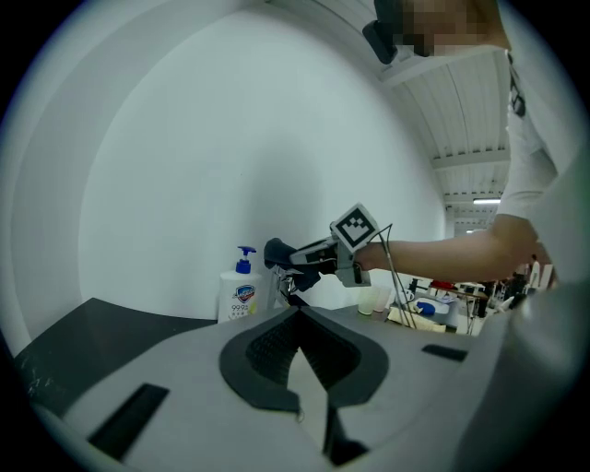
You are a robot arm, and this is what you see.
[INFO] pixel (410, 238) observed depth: 92 cm
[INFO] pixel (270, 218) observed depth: 37 cm
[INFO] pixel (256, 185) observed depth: 35 cm
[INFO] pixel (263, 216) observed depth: 36 cm
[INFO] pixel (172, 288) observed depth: 25 cm
